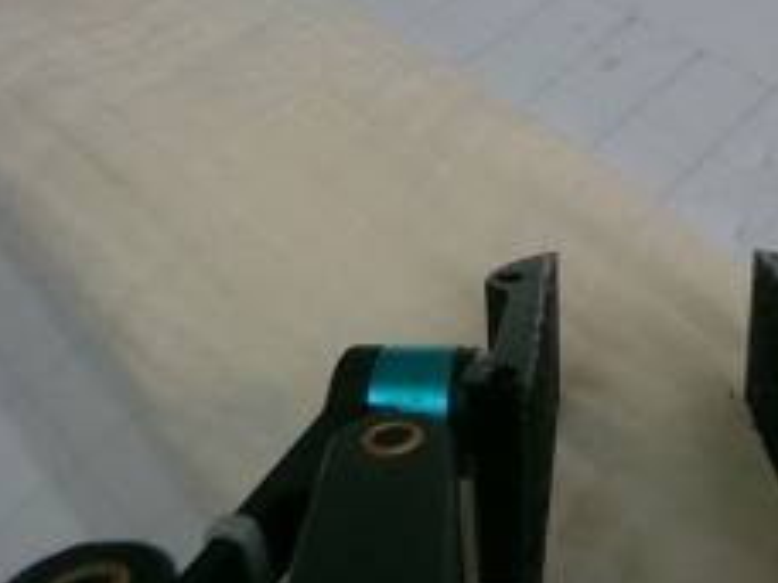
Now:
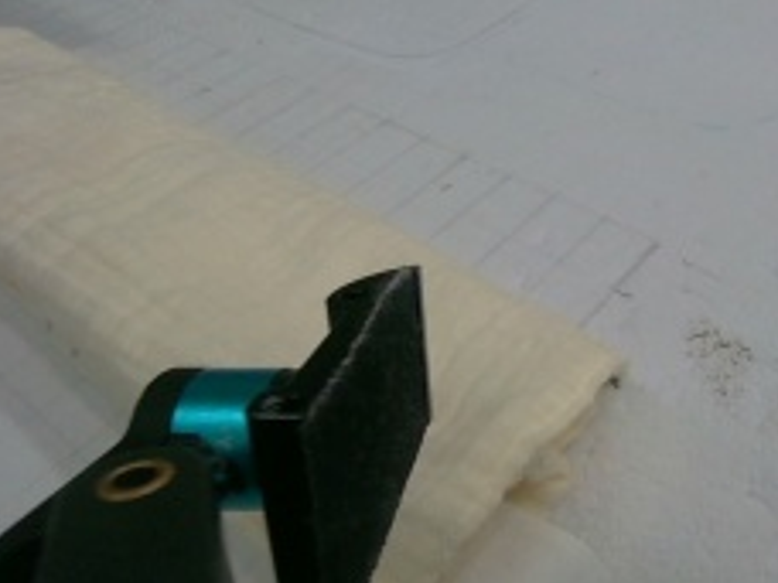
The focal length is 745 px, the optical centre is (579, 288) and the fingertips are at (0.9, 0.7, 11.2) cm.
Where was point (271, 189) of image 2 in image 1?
[361, 55]
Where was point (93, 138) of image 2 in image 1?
out of view
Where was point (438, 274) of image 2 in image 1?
[610, 203]
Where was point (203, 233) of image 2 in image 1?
[261, 127]
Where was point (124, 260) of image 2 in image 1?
[137, 170]
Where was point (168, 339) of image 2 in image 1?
[213, 328]
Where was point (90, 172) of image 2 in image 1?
[87, 14]
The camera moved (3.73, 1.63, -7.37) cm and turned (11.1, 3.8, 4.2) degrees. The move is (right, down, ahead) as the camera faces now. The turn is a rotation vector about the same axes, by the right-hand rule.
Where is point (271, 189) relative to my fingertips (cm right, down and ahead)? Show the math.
In image 1: (361, 55)
Lens distortion: small
Corrected for the turn = (361, 55) rotated by (-11.1, -3.8, -4.2) degrees = (305, 221)
Shift in x = 305 - 271 = 34 px
Pixels from centre = 305 - 579 = -274 px
Depth = (focal length * move right - pixels from centre * move ahead) / shift = (745 * 3.73 - (-274) * (-7.37)) / 34 = (2778.85 - 2019.38) / 34 = 759.47 / 34 = 22.3 cm
Right of the camera = (x - centre x) * depth / focal length = (271 - 579) * 22.3 / 745 = -9.2 cm
Down from the camera = (y - centre y) * depth / focal length = (189 - 288) * 22.3 / 745 = -3.0 cm
From the fingertips = (right, down, depth) - fingertips = (-9.2, -3.0, 22.3) - (0.9, 0.7, 11.2) = (-10.1, -3.7, 11.1) cm
Between the fingers? no
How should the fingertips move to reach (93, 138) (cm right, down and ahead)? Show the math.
In image 1: out of view, so can't triangulate
Depth ~ 23.5 cm
Right of the camera ~ -15.5 cm
Down from the camera ~ -4.8 cm
From the fingertips = (right, down, depth) - fingertips = (-15.5, -4.8, 23.5) - (0.9, 0.7, 11.2) = (-16.4, -5.5, 12.3) cm
Between the fingers? no
